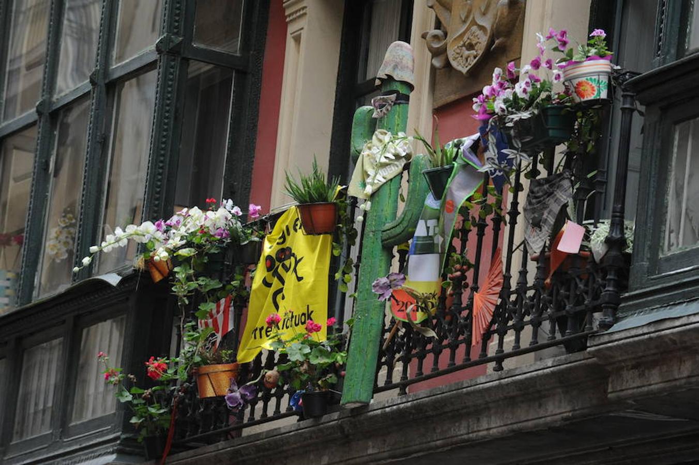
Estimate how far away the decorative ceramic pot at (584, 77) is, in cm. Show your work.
Edges: (563, 72), (611, 72)
Real span ≈ 23.3 cm
Apparent span = 611 − 563 = 48 px
Focal length ≈ 2730 px
Distance = focal length × real span / apparent span = 2730 × 23.3 / 48 = 1325.2 cm
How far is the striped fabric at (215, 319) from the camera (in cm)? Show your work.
Edges: (231, 296), (200, 328)
Real span ≈ 29.1 cm
Apparent span = √((231 − 200)² + (328 − 296)²) = 45 px
Distance = focal length × real span / apparent span = 2730 × 29.1 / 45 = 1765.4 cm
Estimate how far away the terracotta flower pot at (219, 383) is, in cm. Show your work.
Edges: (195, 375), (236, 375)
Real span ≈ 25.9 cm
Apparent span = 236 − 195 = 41 px
Distance = focal length × real span / apparent span = 2730 × 25.9 / 41 = 1724.6 cm
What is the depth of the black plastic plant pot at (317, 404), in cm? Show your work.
Edges: (301, 402), (329, 402)
Real span ≈ 16.0 cm
Apparent span = 329 − 301 = 28 px
Distance = focal length × real span / apparent span = 2730 × 16.0 / 28 = 1560.0 cm
